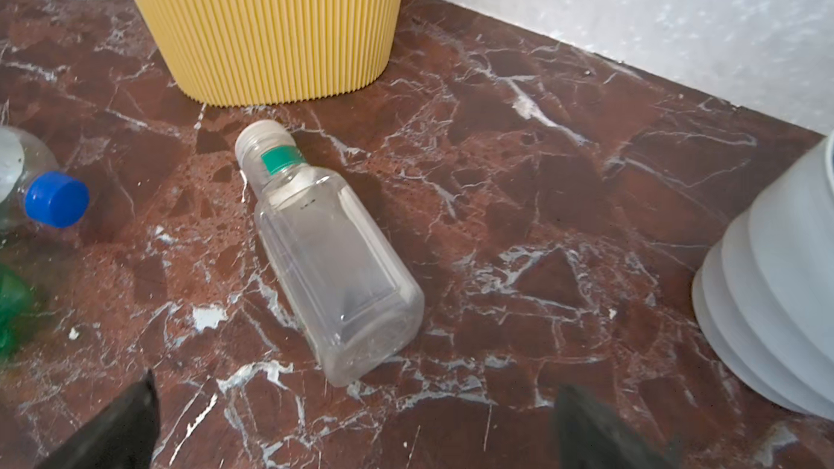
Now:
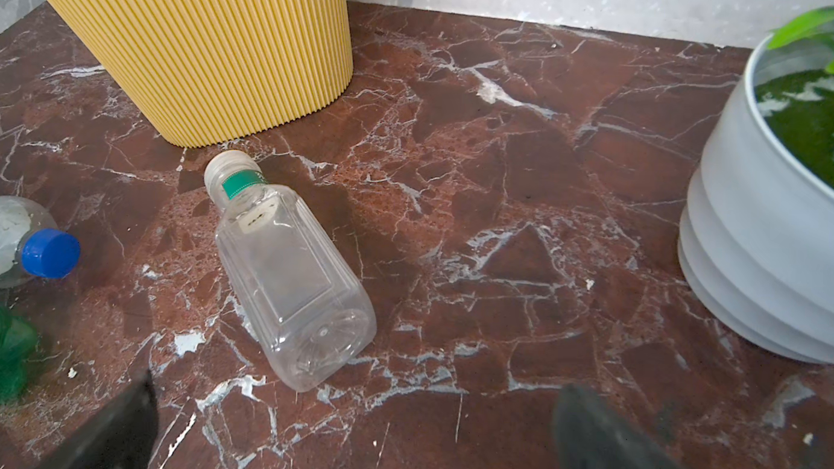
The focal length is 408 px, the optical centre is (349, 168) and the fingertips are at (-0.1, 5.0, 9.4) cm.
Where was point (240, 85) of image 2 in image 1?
[283, 51]
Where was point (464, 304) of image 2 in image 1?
[495, 317]
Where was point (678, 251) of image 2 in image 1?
[694, 293]
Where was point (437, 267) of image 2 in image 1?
[470, 275]
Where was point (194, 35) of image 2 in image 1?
out of view
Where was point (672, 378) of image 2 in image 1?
[681, 412]
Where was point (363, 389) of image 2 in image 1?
[394, 388]
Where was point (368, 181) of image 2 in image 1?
[402, 176]
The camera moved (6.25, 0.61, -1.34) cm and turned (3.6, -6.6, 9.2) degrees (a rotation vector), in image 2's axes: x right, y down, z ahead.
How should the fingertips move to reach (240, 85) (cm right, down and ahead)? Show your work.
In image 1: (283, 51)
Lens distortion: small
With the camera's turn undone = (283, 51) rotated by (-3.6, 6.6, -9.2) degrees = (316, 88)
Shift in x = 316 - 240 = 76 px
Pixels from centre = 316 - 349 = -33 px
Depth = (focal length * move right - pixels from centre * move ahead) / shift = (408 * 6.25 - (-33) * (-1.34)) / 76 = (2550 - 44.22) / 76 = 2505.78 / 76 = 33.0 cm
Right of the camera ≈ -8.8 cm
Down from the camera ≈ -6.3 cm
Offset = (right, down, depth) - fingertips = (-8.8, -6.3, 33.0) - (-0.1, 5.0, 9.4) = (-8.7, -11.3, 23.6) cm
If I closed now, would that point be between the fingertips? no
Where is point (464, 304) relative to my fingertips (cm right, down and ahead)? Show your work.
In image 1: (495, 317)
Lens distortion: small
With the camera's turn undone = (495, 317) rotated by (-3.6, 6.6, -9.2) degrees = (581, 324)
Shift in x = 581 - 464 = 117 px
Pixels from centre = 581 - 349 = 232 px
Depth = (focal length * move right - pixels from centre * move ahead) / shift = (408 * 6.25 - 232 * (-1.34)) / 117 = (2550 - (-310.88)) / 117 = 2860.88 / 117 = 24.5 cm
Right of the camera ≈ 6.9 cm
Down from the camera ≈ 7.6 cm
Offset = (right, down, depth) - fingertips = (6.9, 7.6, 24.5) - (-0.1, 5.0, 9.4) = (7.0, 2.6, 15.1) cm
If I closed now, would that point be between the fingertips? no
